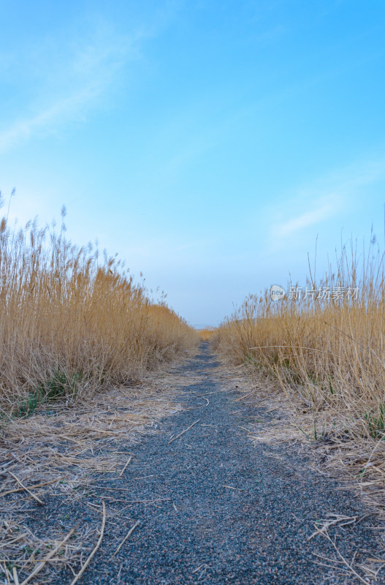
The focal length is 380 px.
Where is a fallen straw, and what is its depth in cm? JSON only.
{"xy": [125, 538], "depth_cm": 175.1}
